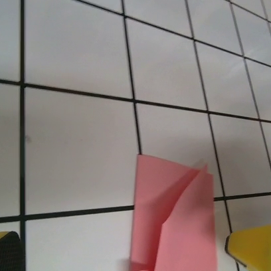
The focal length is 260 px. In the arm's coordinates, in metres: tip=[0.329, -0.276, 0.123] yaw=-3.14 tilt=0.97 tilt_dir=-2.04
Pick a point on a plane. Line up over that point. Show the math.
Plane: at (176, 240)
Going straight down, the gripper lands at: (58, 246)
Gap right in the image: about 0.104 m
Gap up in the image: about 0.006 m
Image right, in the arm's axes = (cos(yaw), sin(yaw)) = (cos(-3.14), sin(-3.14)) = (-1.000, -0.002)
Image up, in the arm's axes = (-sin(yaw), cos(yaw)) = (0.002, -1.000)
Move = gap right * image right + gap up * image up = 0.104 * (-1.000, -0.002) + 0.006 * (0.002, -1.000) = (-0.104, -0.006) m
Target = tip + move = (0.329, -0.276) + (-0.104, -0.006) = (0.225, -0.282) m
Length of the move = sqrt((-0.104)^2 + (-0.006)^2) = 0.104 m
Lined up to begin with (within 0.02 m)? 0.104 >= 0.02, so no
